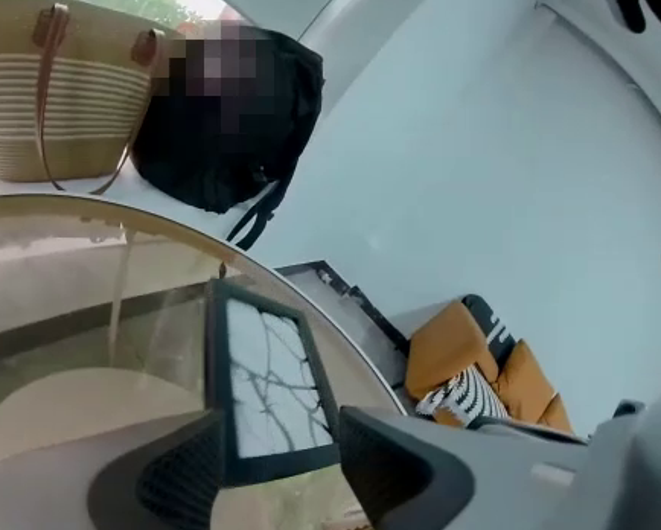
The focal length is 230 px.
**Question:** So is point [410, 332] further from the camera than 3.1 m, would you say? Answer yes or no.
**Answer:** no

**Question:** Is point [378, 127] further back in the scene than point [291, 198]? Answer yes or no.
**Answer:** yes

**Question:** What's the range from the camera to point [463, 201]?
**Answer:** roughly 1.3 m

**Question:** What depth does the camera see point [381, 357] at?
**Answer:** roughly 1.3 m

